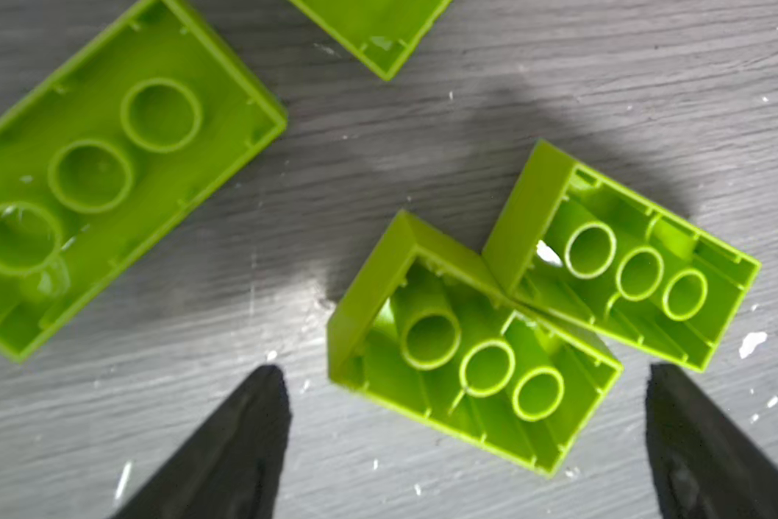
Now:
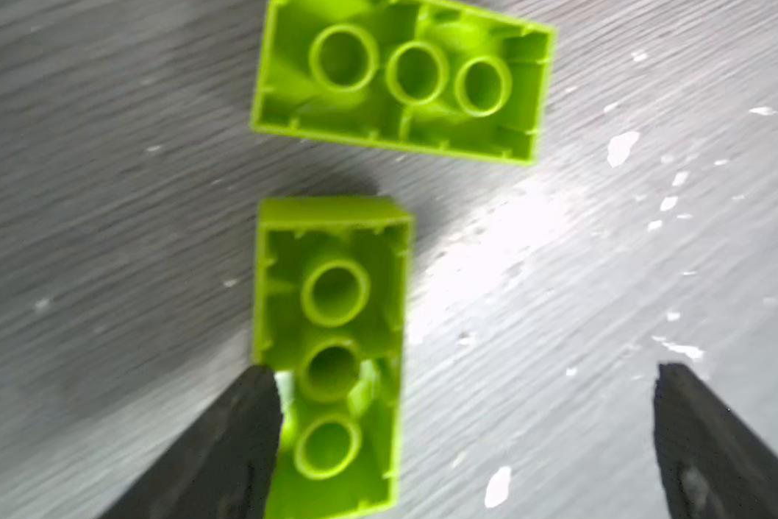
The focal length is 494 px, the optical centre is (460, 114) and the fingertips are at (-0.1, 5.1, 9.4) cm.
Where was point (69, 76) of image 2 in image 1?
[355, 180]
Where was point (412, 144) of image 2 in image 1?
[616, 335]
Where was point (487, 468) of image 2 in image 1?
out of view
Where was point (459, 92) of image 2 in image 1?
[666, 295]
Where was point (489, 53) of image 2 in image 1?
[698, 266]
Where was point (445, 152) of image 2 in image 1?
[639, 346]
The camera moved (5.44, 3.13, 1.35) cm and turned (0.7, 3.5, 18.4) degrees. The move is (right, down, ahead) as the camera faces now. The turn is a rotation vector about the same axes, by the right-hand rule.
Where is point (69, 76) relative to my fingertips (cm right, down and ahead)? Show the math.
In image 1: (355, 180)
Lens distortion: small
With the camera's turn undone = (355, 180) rotated by (-0.7, -3.5, -18.4) degrees = (351, 222)
Shift in x = 351 - 69 = 282 px
Pixels from centre = 351 - 460 = -109 px
Depth = (focal length * move right - pixels from centre * move ahead) / shift = (494 * 5.44 - (-109) * 1.35) / 282 = (2687.36 - (-147.15)) / 282 = 2834.51 / 282 = 10.1 cm
Right of the camera = (x - centre x) * depth / focal length = (69 - 460) * 10.1 / 494 = -8.0 cm
Down from the camera = (y - centre y) * depth / focal length = (76 - 114) * 10.1 / 494 = -0.8 cm
From the fingertips = (right, down, depth) - fingertips = (-8.0, -0.8, 10.1) - (-0.1, 5.1, 9.4) = (-7.9, -5.9, 0.7) cm
Between the fingers? no
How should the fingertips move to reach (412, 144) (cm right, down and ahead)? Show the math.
In image 1: (616, 335)
Lens distortion: small
With the camera's turn undone = (616, 335) rotated by (-0.7, -3.5, -18.4) degrees = (646, 282)
Shift in x = 646 - 412 = 234 px
Pixels from centre = 646 - 460 = 186 px
Depth = (focal length * move right - pixels from centre * move ahead) / shift = (494 * 5.44 - 186 * 1.35) / 234 = (2687.36 - 251.1) / 234 = 2436.26 / 234 = 10.4 cm
Right of the camera = (x - centre x) * depth / focal length = (412 - 460) * 10.4 / 494 = -1.0 cm
Down from the camera = (y - centre y) * depth / focal length = (144 - 114) * 10.4 / 494 = 0.6 cm
From the fingertips = (right, down, depth) - fingertips = (-1.0, 0.6, 10.4) - (-0.1, 5.1, 9.4) = (-0.9, -4.5, 1.0) cm
Between the fingers? no
